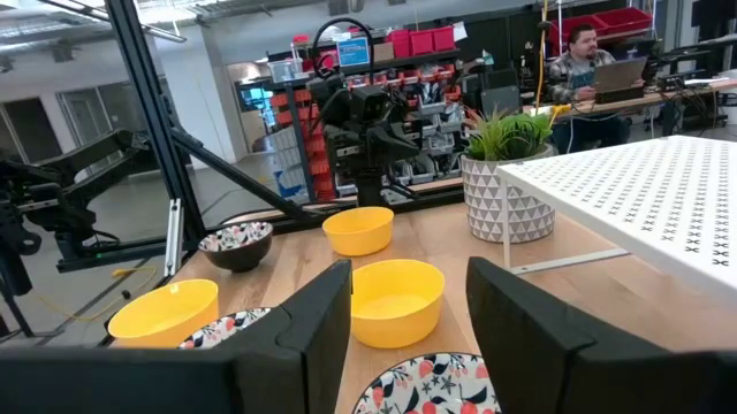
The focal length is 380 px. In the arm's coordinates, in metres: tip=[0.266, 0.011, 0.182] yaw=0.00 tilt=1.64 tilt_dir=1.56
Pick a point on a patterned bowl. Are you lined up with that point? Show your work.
Patterned bowl: at (439, 383)
Where the gripper would land, going straight down: below the picture
Offset right in the picture ≈ 0.011 m
Offset up in the picture ≈ 0.121 m
Picture right, in the arm's axes = (cos(yaw), sin(yaw)) = (cos(0.00), sin(0.00)) = (1.000, 0.000)
Picture up, in the arm's axes = (-sin(yaw), cos(yaw)) = (0.000, 1.000)
Move = offset right · picture right + offset up · picture up = 0.011 · (1.000, 0.000) + 0.121 · (0.000, 1.000) = (0.011, 0.121) m
New position = tip + move = (0.266, 0.011) + (0.011, 0.121) = (0.277, 0.132) m
Distance to move = √(0.011² + 0.121²) = 0.121 m
Lined up (within 0.02 m)? 0.121 ≥ 0.02, so no
